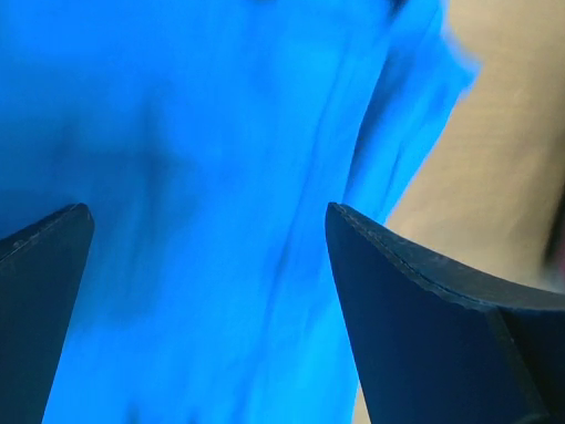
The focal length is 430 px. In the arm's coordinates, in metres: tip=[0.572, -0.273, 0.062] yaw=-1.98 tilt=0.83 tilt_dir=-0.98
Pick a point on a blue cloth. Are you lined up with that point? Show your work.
Blue cloth: pixel (72, 47)
Spot straight below the gripper: (166, 188)
Error right in the picture: about -0.034 m
Error up in the picture: about 0.056 m
Picture right, in the arm's axes = (cos(yaw), sin(yaw)) = (cos(-1.98), sin(-1.98)) = (-0.398, -0.917)
Picture up, in the arm's axes = (-sin(yaw), cos(yaw)) = (0.917, -0.398)
Move = error right * picture right + error up * picture up = -0.034 * (-0.398, -0.917) + 0.056 * (0.917, -0.398) = (0.065, 0.009) m
Target = tip + move = (0.572, -0.273) + (0.065, 0.009) = (0.637, -0.264) m
Length of the move = sqrt(0.065^2 + 0.009^2) = 0.066 m
Lined up (within 0.02 m)? 0.066 >= 0.02, so no
